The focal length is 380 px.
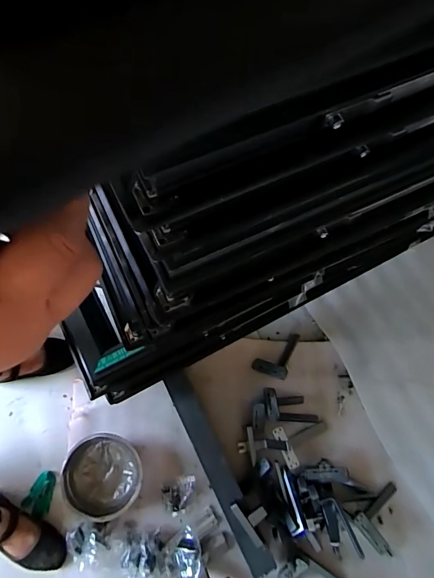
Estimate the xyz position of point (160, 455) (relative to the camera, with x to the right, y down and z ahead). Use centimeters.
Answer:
(-14.1, 41.3, 94.6)

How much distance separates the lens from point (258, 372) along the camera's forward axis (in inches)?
40.43

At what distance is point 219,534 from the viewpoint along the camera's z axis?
35.58 inches

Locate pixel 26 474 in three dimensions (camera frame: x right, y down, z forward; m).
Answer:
(-0.464, 0.452, 0.932)

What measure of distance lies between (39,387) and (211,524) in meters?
0.556

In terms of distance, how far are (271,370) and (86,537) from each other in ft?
1.873

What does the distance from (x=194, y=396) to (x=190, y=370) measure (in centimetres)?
6.6

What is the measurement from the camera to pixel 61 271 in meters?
0.153

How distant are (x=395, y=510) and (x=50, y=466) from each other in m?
0.860

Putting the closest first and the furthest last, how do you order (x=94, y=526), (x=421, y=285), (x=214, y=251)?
(x=214, y=251) → (x=94, y=526) → (x=421, y=285)

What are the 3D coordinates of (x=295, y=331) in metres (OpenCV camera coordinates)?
(0.221, 0.120, 1.080)

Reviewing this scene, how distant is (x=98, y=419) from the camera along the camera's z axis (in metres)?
0.967

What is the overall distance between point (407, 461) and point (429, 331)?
0.341m

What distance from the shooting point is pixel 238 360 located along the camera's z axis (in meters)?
1.037

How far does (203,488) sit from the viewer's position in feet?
3.104

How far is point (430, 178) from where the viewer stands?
0.393m

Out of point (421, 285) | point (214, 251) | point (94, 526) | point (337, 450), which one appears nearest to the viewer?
point (214, 251)

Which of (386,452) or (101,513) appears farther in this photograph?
(386,452)

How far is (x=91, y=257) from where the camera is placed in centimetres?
17.0

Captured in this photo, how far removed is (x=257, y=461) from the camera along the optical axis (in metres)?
0.921

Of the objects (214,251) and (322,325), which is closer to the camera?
(214,251)

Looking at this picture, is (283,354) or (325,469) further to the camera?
(283,354)

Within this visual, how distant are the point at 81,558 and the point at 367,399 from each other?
2.569 ft
